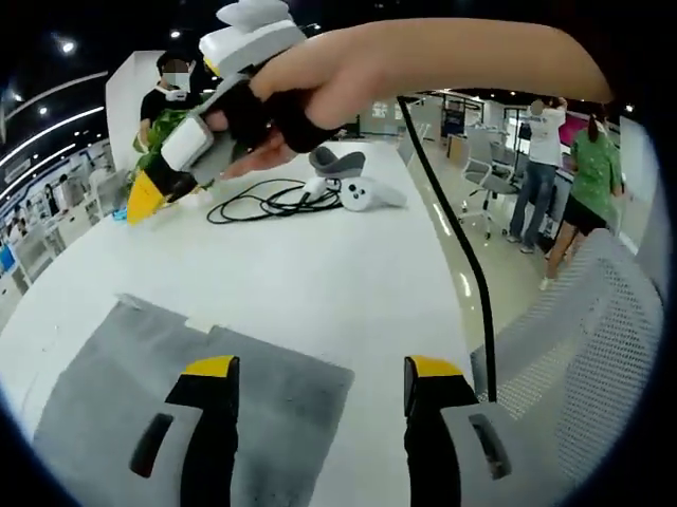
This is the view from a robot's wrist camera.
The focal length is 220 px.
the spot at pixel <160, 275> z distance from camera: 0.278 m
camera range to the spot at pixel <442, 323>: 0.208 m
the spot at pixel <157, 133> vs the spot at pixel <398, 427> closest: The spot at pixel <398, 427>
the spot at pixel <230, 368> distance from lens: 0.089 m
